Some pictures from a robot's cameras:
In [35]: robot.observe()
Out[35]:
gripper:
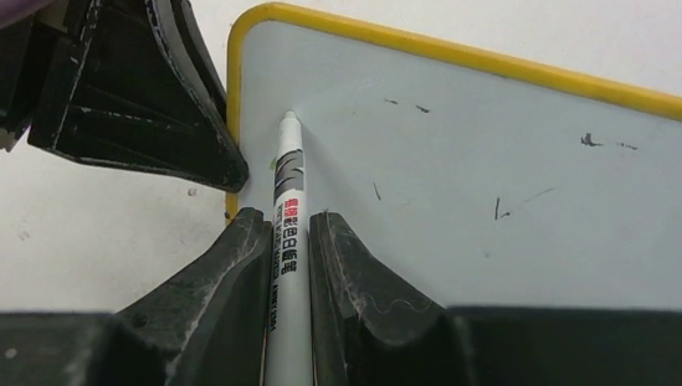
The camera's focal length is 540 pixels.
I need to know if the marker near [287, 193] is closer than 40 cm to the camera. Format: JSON {"estimate": true}
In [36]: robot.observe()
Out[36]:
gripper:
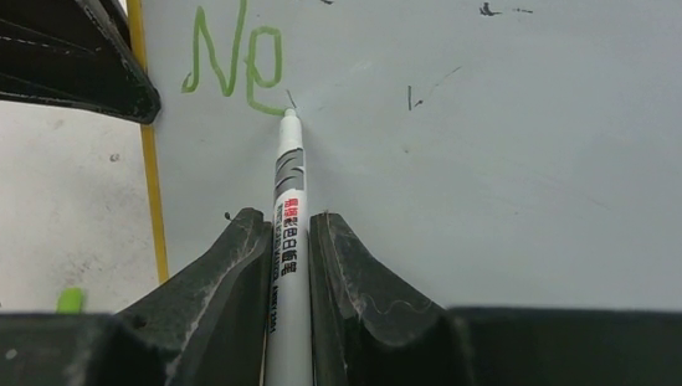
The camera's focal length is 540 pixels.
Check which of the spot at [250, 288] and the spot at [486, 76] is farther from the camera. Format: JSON {"estimate": "spot at [486, 76]"}
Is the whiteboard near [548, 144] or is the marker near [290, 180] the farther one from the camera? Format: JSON {"estimate": "whiteboard"}
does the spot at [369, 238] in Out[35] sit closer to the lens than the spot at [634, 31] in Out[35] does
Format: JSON {"estimate": true}
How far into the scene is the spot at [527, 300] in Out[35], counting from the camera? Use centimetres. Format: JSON {"estimate_cm": 22.5}
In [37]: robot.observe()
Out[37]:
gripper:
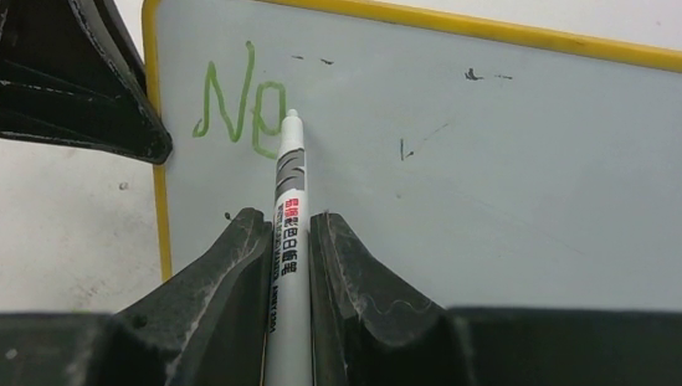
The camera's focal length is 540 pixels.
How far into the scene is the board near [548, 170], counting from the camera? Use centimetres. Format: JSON {"estimate_cm": 21.3}
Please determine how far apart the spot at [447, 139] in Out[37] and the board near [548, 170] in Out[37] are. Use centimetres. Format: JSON {"estimate_cm": 4.0}
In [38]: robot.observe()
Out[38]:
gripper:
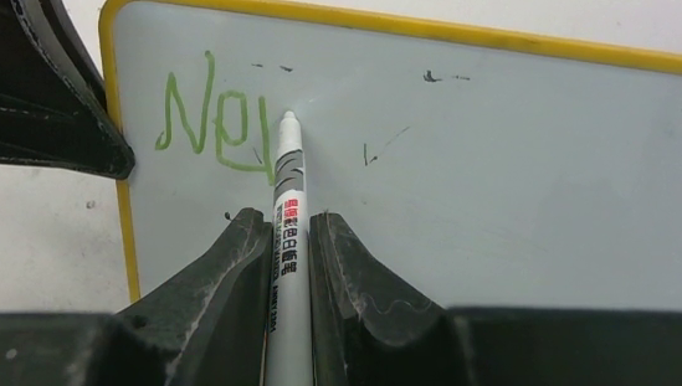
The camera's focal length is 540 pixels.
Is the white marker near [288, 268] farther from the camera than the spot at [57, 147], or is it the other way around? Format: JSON {"estimate": "spot at [57, 147]"}
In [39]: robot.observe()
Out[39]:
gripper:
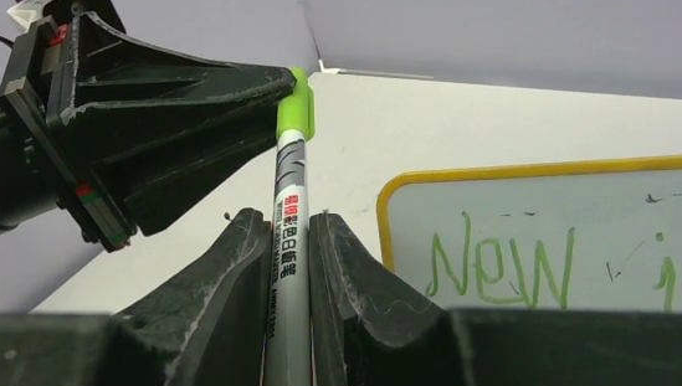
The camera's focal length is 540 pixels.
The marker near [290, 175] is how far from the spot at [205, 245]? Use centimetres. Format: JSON {"estimate_cm": 50.5}
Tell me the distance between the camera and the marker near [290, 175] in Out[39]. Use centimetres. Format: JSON {"estimate_cm": 15.6}
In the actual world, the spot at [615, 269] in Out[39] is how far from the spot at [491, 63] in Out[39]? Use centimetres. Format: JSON {"estimate_cm": 55.1}
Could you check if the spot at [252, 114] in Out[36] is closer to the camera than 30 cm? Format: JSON {"estimate": true}
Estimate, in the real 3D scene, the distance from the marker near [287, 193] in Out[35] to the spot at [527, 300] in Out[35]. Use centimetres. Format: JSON {"estimate_cm": 11.9}
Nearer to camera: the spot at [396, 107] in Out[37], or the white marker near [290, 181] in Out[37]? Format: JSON {"estimate": "white marker near [290, 181] in Out[37]"}
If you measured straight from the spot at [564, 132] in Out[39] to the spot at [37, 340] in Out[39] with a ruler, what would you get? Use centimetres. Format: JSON {"estimate_cm": 66.5}
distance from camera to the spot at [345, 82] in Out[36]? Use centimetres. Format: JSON {"estimate_cm": 20.2}
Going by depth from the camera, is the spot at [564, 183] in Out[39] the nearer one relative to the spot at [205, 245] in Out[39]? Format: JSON {"estimate": true}
